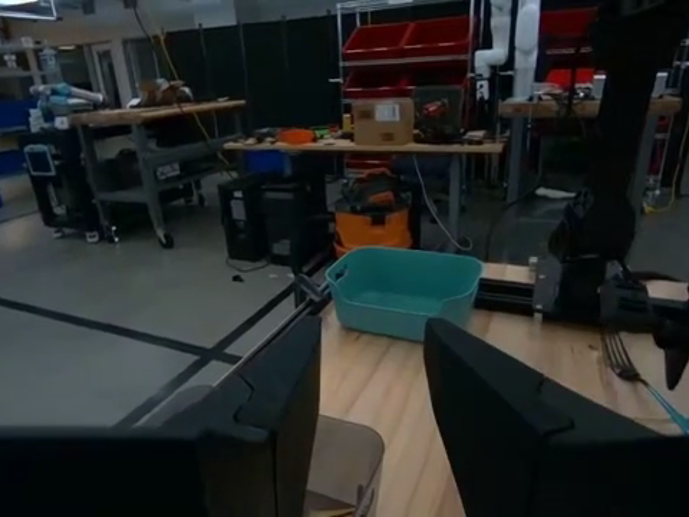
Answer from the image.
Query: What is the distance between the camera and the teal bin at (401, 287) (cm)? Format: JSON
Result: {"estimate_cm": 74}
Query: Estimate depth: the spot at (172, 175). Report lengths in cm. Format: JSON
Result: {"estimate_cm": 357}
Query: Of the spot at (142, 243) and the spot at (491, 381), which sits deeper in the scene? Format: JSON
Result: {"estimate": "spot at (142, 243)"}
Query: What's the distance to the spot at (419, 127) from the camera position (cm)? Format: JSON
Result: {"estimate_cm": 267}
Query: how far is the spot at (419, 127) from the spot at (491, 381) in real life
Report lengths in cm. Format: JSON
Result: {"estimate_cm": 274}
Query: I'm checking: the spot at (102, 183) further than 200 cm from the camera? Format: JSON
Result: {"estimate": true}
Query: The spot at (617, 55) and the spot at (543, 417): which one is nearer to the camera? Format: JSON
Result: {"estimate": "spot at (543, 417)"}
